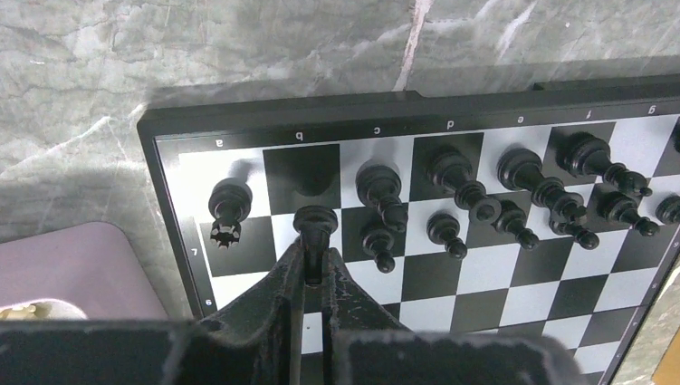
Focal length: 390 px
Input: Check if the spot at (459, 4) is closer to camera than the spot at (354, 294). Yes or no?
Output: no
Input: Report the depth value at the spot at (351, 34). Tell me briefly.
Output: Estimated at 159 millimetres.
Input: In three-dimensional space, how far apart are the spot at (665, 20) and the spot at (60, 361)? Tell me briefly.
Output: 239 millimetres or so.
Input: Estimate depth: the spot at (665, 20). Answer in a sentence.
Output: I'd say 177 millimetres.
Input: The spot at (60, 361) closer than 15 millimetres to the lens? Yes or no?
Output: no
